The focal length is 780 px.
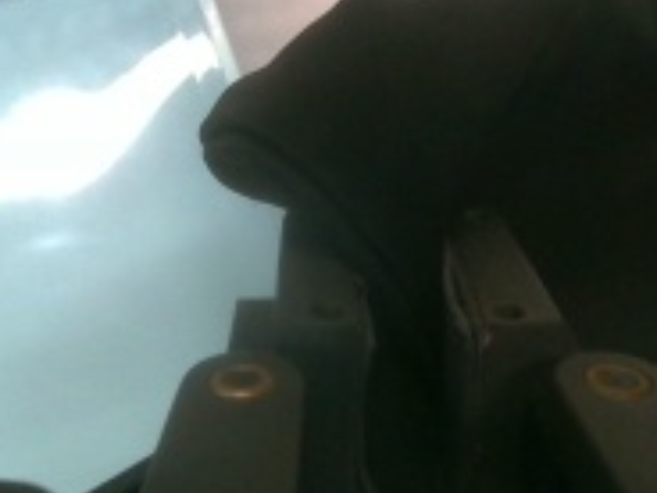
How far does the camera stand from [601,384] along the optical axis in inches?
2.83

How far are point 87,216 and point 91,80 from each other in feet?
0.181

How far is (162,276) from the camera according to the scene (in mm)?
321

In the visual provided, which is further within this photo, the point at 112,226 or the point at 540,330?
the point at 112,226

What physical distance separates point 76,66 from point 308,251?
0.799 feet

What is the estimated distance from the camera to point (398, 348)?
0.332 feet

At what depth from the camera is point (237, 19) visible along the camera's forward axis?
1.013ft

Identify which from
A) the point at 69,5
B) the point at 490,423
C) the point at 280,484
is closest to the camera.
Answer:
the point at 280,484

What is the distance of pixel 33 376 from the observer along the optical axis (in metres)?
0.324

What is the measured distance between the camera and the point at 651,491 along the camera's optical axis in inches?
2.28

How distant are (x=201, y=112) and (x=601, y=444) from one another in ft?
0.883

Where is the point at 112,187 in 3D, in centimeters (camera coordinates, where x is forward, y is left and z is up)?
(31.4, 8.8, 2.4)

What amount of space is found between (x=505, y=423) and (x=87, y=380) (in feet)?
0.903

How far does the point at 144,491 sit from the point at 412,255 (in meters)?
0.055

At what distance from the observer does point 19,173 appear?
0.312 m

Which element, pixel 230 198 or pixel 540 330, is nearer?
pixel 540 330

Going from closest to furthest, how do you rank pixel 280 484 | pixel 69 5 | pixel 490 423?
pixel 280 484 → pixel 490 423 → pixel 69 5

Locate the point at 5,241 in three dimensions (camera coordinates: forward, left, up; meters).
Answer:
(0.316, 0.133, 0.002)

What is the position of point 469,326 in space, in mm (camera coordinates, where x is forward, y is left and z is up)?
(82, -15, -8)

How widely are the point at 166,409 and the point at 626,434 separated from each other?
285mm

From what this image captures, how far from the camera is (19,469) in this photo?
12.99 inches

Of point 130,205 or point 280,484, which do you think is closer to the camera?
point 280,484

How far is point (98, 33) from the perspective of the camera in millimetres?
305
